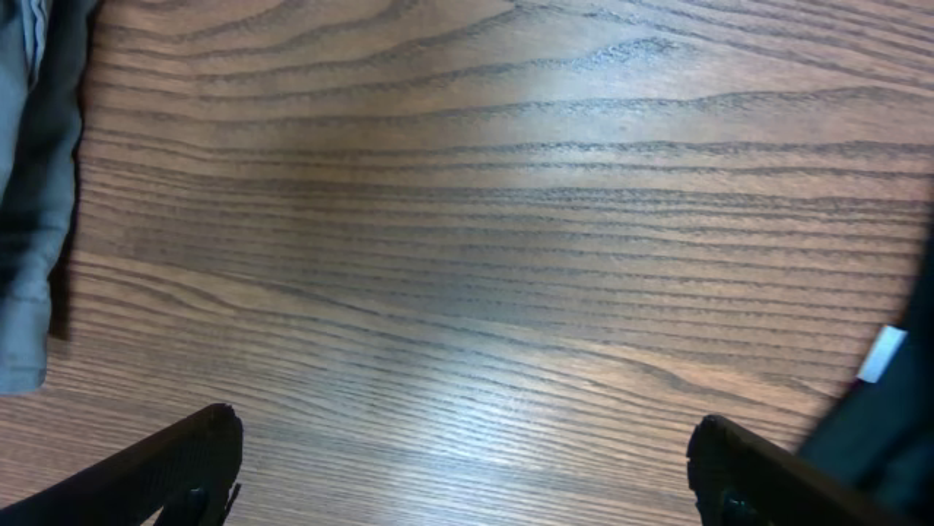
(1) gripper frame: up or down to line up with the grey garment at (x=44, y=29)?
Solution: You'd move up.
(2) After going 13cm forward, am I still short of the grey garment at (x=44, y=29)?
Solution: no
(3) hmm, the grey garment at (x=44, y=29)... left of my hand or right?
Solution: Left.
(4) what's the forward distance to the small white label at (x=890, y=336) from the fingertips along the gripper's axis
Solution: Around 9.6cm forward.
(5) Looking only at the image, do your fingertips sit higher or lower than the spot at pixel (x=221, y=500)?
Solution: In the image, the fingertips appear higher than the spot at pixel (x=221, y=500).
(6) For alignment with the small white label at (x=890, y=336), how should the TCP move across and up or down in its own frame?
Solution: You'd move 18.1cm to the right and 4.4cm down.
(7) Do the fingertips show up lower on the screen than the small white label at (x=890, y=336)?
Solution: Yes.
